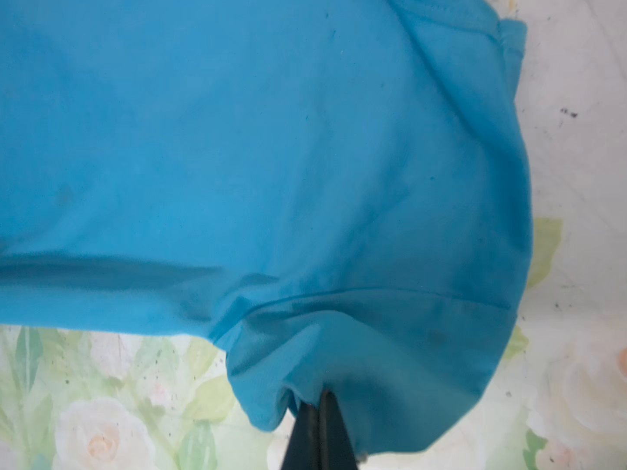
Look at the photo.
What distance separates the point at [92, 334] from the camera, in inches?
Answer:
8.5 inches.
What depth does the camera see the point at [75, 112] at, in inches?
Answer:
8.2 inches.
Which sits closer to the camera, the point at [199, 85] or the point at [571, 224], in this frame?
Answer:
The point at [571, 224].
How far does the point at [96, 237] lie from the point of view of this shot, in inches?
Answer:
8.0 inches.
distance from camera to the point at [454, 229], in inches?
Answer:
6.3 inches.
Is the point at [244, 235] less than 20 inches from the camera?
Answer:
Yep.
